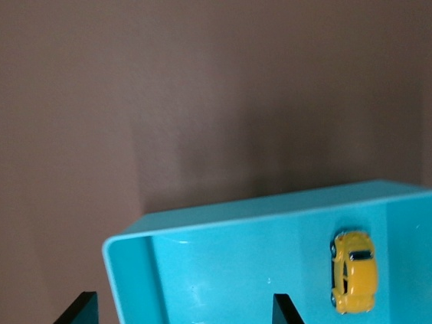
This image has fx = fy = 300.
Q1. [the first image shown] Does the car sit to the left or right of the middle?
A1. Right.

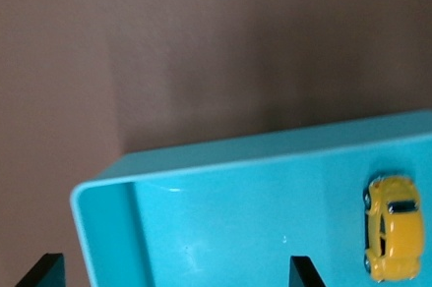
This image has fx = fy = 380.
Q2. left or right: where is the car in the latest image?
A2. Right.

